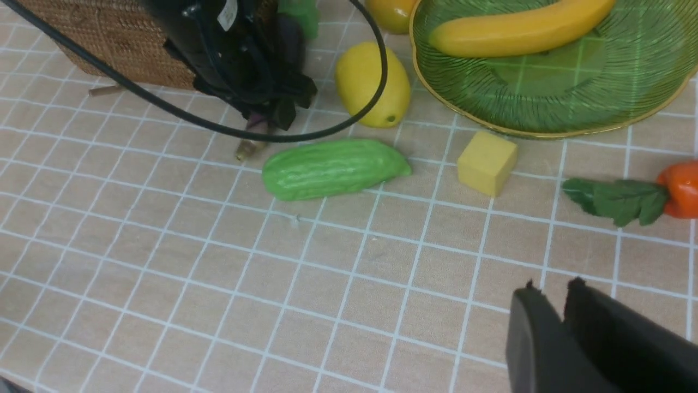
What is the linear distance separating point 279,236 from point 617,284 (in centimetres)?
27.2

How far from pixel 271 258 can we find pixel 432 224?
0.466 ft

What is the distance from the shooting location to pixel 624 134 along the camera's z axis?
0.416m

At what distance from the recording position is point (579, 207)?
0.395 m

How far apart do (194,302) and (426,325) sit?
199mm

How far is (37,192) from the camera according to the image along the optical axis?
20.76 inches

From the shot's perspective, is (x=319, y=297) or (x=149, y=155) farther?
(x=149, y=155)

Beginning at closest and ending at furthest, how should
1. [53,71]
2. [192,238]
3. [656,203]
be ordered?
[656,203] → [192,238] → [53,71]

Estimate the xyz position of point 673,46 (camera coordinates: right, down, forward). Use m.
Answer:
(0.269, -0.136, 0.424)

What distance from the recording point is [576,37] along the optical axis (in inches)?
17.60

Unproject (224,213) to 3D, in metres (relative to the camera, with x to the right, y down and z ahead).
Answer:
(-0.126, 0.008, 0.463)

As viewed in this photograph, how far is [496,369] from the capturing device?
1.157 feet

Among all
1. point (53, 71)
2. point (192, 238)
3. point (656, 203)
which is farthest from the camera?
point (53, 71)

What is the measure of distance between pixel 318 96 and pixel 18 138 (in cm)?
35.8

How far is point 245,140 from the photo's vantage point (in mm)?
475

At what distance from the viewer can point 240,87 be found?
1.295 ft

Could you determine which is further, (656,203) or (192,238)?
(192,238)

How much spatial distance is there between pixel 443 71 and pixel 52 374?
1.446ft

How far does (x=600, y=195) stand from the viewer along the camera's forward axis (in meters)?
0.351

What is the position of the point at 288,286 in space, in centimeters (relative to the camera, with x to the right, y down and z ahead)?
(-6.0, 6.8, 41.5)

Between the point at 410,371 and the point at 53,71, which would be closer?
the point at 410,371

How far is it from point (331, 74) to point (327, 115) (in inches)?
2.14

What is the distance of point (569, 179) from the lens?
39.7 cm
